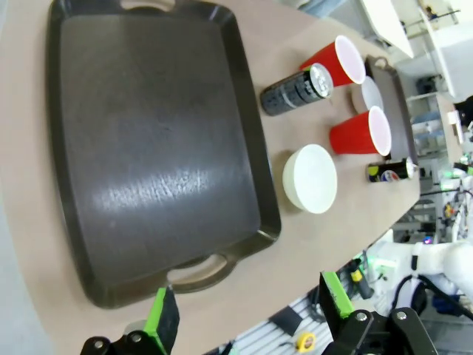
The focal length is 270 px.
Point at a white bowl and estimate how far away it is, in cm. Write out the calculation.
Pixel: (309, 175)
Edges: (310, 144), (310, 212)
Size in the image = 212 − 144 = 68 px
Actual size ≈ 11.0 cm
Depth = focal length × actual size ÷ size in the image = 270 × 11.0 ÷ 68 = 43.7 cm
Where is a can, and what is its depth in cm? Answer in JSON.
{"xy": [311, 85], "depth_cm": 34.4}
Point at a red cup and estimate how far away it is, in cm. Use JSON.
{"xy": [363, 134], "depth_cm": 42.7}
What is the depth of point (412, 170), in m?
0.46
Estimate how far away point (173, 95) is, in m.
0.34
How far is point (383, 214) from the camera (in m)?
0.60
